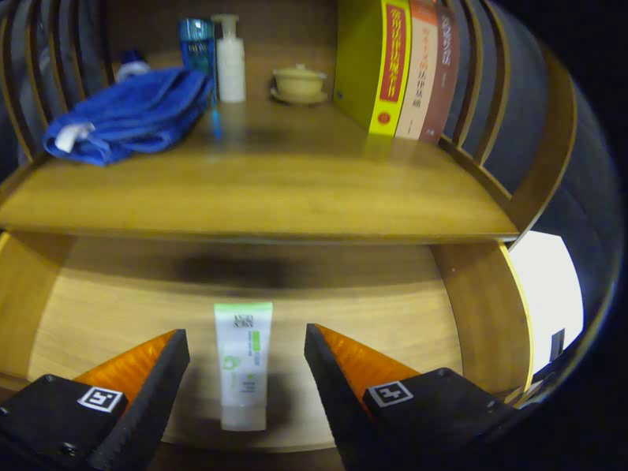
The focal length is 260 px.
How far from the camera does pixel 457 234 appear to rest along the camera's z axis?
0.19 m

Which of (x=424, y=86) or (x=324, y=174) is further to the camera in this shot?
(x=424, y=86)

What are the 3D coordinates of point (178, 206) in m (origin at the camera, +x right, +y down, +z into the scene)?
(-0.091, -0.023, 0.158)

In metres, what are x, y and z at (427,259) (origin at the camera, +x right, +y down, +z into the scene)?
(0.154, 0.037, 0.323)

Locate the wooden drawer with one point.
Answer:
[6, 308]

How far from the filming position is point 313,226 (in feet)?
0.54

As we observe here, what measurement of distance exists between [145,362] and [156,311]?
15.1 cm

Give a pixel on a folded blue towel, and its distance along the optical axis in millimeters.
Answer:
(132, 117), 168 millimeters

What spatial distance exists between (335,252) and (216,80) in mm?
333

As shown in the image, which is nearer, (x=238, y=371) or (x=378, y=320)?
(x=238, y=371)

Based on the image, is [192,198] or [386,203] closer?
[192,198]

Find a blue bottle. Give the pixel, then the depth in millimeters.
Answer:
(197, 47), 237 millimeters

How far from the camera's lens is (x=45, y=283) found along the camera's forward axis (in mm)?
170

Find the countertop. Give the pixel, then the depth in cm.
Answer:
(255, 189), 18.2 cm

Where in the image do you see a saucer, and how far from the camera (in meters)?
(300, 100), 0.325 meters

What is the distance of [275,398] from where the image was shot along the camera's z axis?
0.18 meters

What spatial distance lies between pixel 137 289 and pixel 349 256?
0.809 feet

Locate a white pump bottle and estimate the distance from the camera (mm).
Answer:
[229,59], 277 mm

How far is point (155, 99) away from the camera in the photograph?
0.594 feet

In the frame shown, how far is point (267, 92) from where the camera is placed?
14.58 inches

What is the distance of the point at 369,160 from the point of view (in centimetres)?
24.2

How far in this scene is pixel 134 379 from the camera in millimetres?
70

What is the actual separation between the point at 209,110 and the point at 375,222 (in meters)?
0.29
